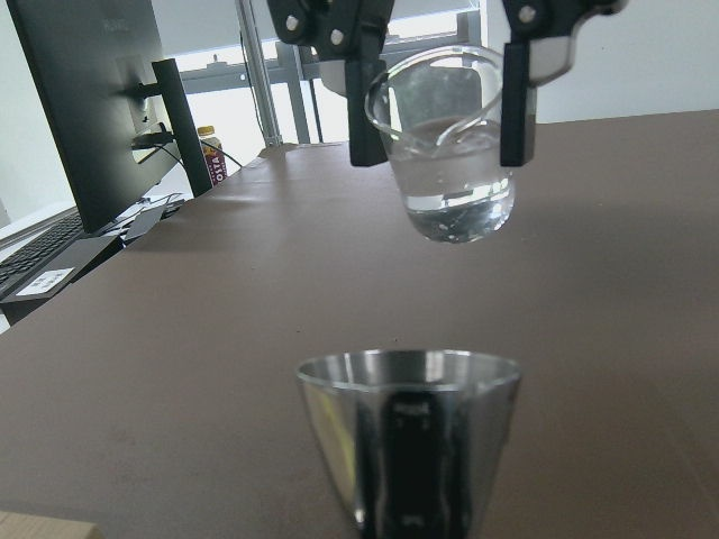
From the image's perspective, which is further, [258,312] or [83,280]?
[83,280]

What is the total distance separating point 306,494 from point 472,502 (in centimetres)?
23.2

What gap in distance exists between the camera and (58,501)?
13.44 inches

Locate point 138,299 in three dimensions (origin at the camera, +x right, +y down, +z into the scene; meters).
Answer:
(-0.255, 0.031, 0.602)

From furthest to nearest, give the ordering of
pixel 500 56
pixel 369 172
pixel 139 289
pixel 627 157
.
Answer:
pixel 369 172, pixel 627 157, pixel 139 289, pixel 500 56

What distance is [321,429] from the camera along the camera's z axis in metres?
0.10

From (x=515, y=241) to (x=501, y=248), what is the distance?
0.02m

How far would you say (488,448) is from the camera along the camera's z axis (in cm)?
11.2

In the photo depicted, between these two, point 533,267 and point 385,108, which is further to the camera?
point 533,267

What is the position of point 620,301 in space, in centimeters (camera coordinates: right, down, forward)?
(23.0, 2.6, 46.1)

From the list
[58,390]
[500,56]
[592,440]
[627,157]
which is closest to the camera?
[500,56]

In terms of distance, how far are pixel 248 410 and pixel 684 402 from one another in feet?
1.00

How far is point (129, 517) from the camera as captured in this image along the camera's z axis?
1.057 feet

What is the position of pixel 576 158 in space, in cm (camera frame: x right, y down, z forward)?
(35.1, -18.4, 84.6)

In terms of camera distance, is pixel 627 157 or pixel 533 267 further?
pixel 627 157

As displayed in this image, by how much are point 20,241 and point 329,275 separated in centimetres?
96.8

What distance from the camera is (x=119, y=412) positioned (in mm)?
418

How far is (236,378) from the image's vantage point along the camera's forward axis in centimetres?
43.7

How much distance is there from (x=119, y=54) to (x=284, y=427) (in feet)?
2.56

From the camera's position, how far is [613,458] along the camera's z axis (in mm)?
312

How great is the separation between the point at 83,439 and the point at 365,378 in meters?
0.34

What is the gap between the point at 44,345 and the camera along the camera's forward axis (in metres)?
0.53

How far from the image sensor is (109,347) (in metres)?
0.51
